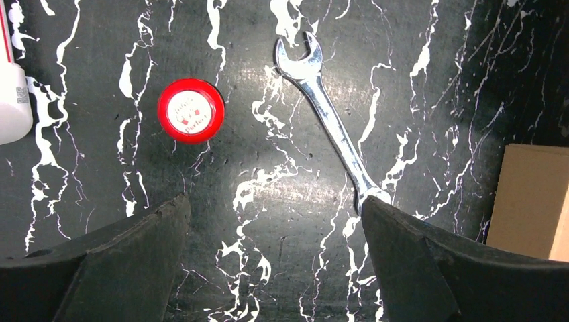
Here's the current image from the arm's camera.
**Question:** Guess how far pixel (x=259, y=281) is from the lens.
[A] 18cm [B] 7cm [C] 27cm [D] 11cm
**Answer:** [C] 27cm

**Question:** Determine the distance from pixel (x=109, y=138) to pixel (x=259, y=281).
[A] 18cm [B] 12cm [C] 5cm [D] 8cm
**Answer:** [A] 18cm

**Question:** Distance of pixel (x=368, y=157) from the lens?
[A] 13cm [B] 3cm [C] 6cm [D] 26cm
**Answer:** [D] 26cm

